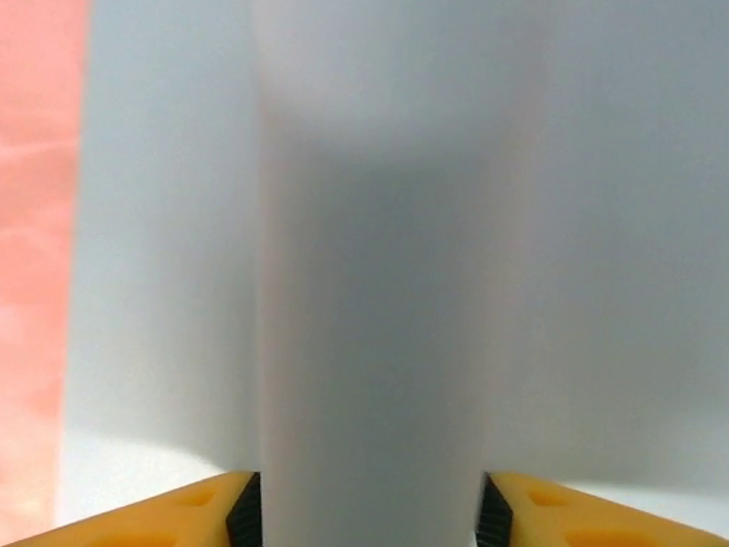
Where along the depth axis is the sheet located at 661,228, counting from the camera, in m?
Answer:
0.087 metres
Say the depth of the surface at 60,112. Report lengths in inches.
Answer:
3.6 inches
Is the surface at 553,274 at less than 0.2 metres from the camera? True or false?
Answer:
true
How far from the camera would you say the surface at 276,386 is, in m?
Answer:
0.095 metres
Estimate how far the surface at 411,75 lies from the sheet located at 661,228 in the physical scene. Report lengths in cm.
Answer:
4.7 centimetres
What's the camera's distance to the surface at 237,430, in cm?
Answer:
10.3 centimetres
